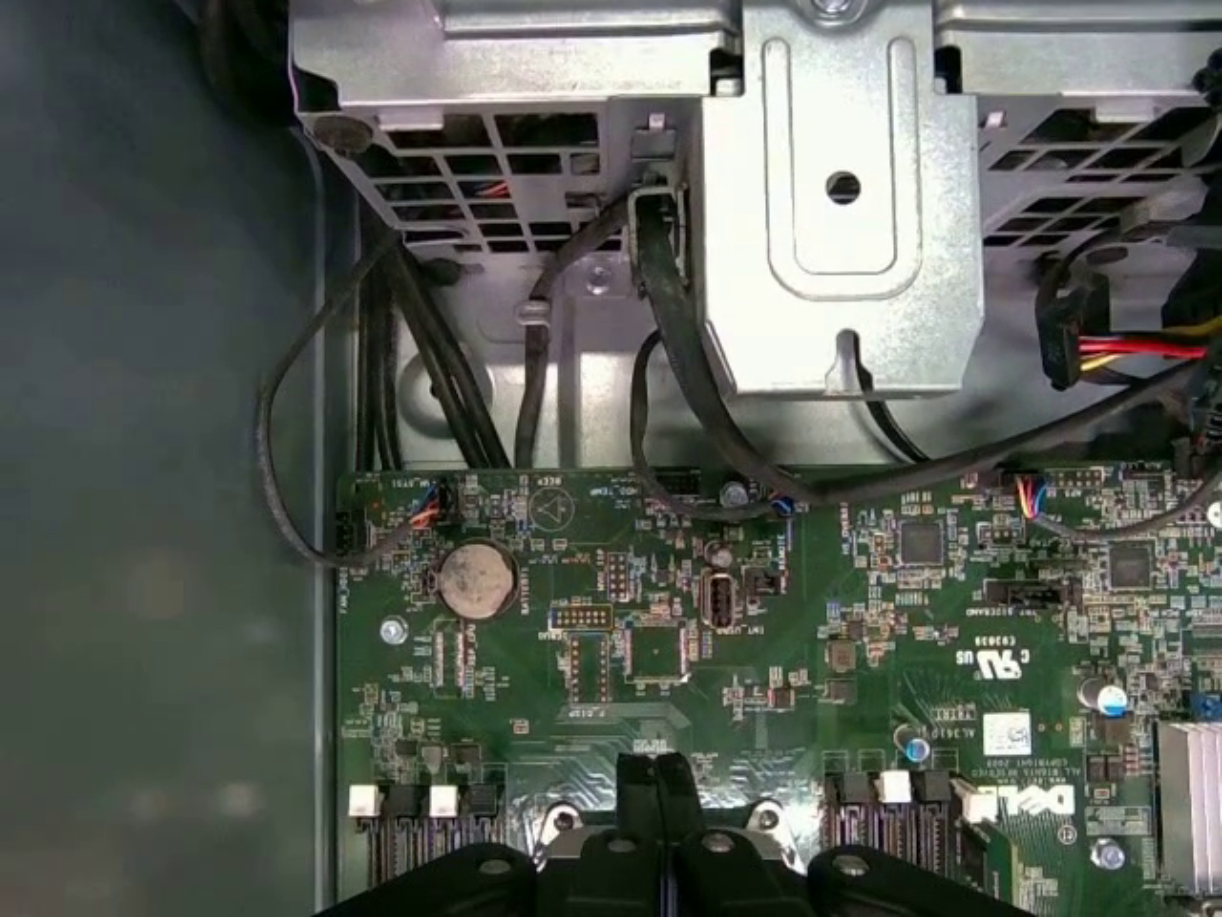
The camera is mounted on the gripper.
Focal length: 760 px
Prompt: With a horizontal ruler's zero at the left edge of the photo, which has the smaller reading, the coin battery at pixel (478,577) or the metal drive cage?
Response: The coin battery

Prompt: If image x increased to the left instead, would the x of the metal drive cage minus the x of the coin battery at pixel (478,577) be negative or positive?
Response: Negative

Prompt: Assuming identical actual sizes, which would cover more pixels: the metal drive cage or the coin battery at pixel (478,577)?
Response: The metal drive cage

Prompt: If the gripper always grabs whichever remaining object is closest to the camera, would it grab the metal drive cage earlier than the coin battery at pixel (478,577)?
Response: Yes

